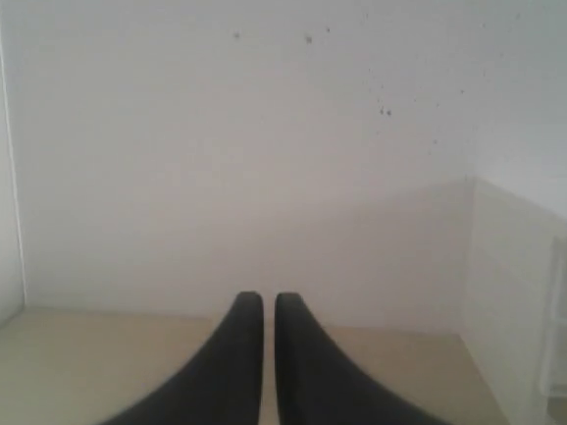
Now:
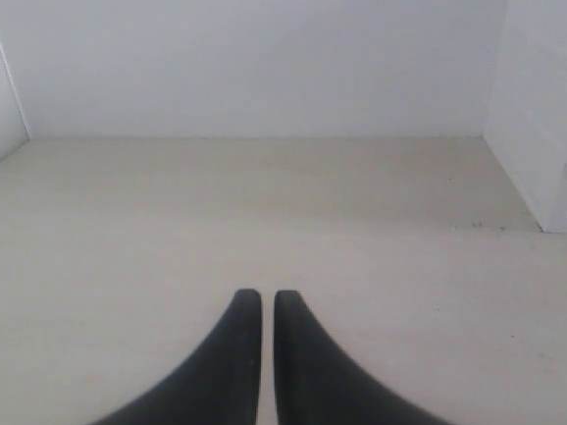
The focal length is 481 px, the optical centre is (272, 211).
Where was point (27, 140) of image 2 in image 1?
[24, 308]
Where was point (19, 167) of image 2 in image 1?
[11, 338]
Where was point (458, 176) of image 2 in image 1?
[438, 376]
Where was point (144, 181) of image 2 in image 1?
[133, 361]
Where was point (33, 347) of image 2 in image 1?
out of view
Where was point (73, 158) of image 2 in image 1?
[65, 331]
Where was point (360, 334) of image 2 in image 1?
out of view
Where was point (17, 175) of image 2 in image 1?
[8, 347]
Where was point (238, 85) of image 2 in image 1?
[233, 271]
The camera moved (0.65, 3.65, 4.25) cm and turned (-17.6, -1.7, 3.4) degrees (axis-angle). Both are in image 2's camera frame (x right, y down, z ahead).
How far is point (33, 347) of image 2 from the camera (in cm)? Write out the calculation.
Same point in image 1: out of view, so can't triangulate
Depth by eye ≈ 32.7 cm
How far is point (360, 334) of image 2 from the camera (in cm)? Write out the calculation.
Same point in image 1: out of view, so can't triangulate
Depth by eye ≈ 31.8 cm
